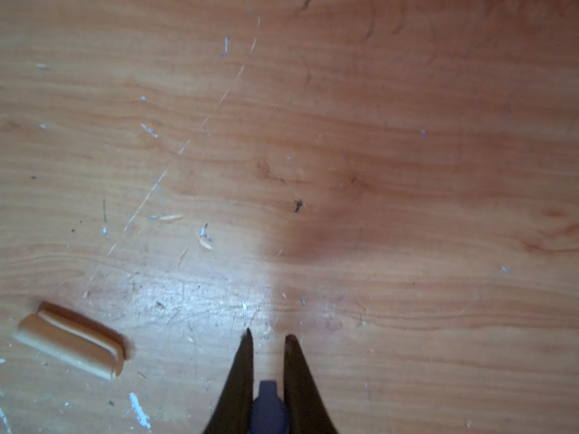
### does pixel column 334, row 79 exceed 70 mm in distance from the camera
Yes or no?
Yes

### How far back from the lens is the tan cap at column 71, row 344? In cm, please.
12.6

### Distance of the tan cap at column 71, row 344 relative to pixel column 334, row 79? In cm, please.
18.4

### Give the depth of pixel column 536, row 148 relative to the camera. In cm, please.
10.6

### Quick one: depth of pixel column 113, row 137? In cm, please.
10.3

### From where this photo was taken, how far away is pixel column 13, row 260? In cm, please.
12.1

